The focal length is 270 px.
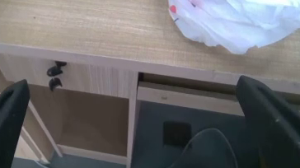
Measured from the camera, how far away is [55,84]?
0.467 meters

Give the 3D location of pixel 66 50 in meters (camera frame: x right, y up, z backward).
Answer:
(-0.134, 0.054, -0.417)

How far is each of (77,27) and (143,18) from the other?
0.114m

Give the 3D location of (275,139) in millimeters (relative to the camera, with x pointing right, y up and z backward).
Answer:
(45, -21, -106)

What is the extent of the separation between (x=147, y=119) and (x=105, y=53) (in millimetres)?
716

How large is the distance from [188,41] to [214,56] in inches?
1.85

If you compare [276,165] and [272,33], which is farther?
[272,33]

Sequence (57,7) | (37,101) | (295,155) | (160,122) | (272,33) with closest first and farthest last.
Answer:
(295,155) < (272,33) < (57,7) < (37,101) < (160,122)

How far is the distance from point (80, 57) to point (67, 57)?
0.080 ft

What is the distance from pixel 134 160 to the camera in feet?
3.312

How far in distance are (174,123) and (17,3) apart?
2.602 ft

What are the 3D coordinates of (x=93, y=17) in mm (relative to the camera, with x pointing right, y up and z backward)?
(-98, 114, -457)

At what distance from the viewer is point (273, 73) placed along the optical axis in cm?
43.6

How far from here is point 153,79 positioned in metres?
0.506

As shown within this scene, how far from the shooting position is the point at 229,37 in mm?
409

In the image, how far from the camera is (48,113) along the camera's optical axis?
29.79 inches

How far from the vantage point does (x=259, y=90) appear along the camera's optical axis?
0.403ft

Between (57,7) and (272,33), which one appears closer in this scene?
(272,33)

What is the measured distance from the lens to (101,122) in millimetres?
955

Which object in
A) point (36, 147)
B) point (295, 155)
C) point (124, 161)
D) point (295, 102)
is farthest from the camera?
point (124, 161)

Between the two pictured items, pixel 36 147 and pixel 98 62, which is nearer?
pixel 98 62

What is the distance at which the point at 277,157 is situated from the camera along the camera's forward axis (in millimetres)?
104

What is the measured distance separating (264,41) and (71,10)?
308 millimetres
